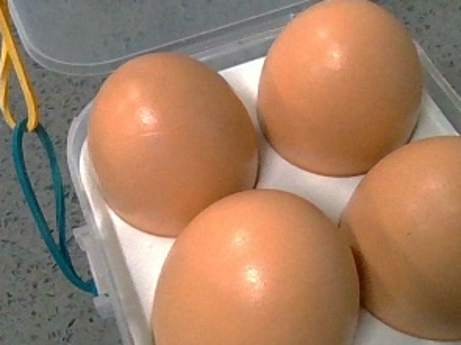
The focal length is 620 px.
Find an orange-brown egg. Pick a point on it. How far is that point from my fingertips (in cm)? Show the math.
Where the fingertips would meet: pixel (236, 300), depth ≈ 10.0 cm
Orange-brown egg: pixel (339, 83), depth ≈ 14.3 cm
Forward = object depth − fingertip depth = 14.3 − 10.0 = 4.3 cm
Right of the fingertips ≈ 2.7 cm
Down from the fingertips ≈ -4.0 cm
Distance = √(forward² + right² + down²) = √(4.3² + 2.7² + (-4.0)²) = 6.5 cm
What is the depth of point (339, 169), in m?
0.155
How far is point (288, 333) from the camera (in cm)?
11.1
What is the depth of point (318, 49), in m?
0.145
